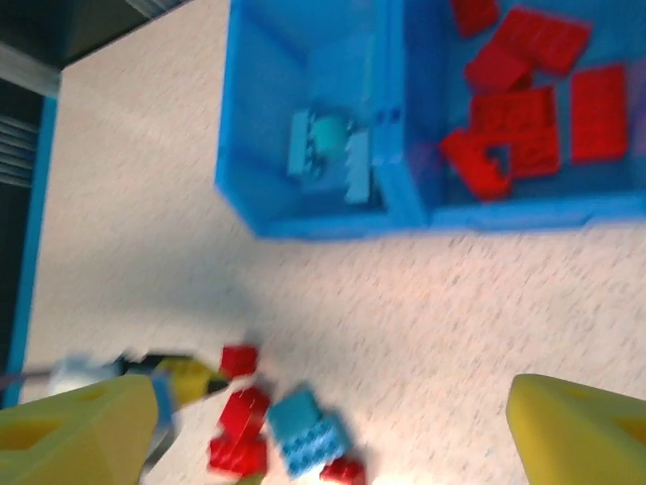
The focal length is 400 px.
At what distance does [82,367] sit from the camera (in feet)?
0.70

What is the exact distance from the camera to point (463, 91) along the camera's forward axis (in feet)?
1.12

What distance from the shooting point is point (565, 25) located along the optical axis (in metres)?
0.29

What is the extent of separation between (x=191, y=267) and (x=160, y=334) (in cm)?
9.8

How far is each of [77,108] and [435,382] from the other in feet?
2.43

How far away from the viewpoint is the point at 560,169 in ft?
0.97

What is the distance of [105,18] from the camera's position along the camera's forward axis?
2.044ft

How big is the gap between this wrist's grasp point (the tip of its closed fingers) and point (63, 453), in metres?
0.05

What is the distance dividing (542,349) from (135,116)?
611 millimetres

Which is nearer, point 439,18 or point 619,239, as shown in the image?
point 619,239

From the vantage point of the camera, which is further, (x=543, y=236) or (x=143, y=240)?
(x=143, y=240)

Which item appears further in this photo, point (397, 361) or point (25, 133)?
point (25, 133)

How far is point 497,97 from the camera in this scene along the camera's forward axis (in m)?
0.30

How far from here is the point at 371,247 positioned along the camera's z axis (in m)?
0.37

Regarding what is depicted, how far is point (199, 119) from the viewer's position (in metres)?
0.52

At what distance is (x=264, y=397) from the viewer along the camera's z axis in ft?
1.31

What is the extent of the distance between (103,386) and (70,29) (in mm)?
787

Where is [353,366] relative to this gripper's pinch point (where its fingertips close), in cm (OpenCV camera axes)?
(2.6, 7.6, 27.1)

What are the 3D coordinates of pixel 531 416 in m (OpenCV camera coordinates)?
(0.044, 0.036, 0.084)

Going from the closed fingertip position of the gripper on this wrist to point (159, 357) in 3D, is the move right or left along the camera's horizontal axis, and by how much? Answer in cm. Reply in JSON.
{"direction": "left", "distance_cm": 13.0}

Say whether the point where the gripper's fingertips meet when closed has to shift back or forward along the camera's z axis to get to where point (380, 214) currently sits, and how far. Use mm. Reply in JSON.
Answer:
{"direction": "forward", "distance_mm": 219}

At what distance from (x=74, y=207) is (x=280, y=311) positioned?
461mm

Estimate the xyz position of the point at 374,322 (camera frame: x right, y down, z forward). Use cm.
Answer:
(4.6, 6.9, 36.0)

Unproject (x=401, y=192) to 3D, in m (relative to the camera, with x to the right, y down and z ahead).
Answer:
(0.052, -0.037, 0.270)

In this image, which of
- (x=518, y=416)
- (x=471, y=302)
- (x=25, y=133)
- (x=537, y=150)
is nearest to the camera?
(x=518, y=416)

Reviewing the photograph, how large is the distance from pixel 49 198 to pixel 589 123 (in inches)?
31.61

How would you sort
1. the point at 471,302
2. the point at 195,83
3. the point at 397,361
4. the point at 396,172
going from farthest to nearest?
1. the point at 195,83
2. the point at 397,361
3. the point at 471,302
4. the point at 396,172
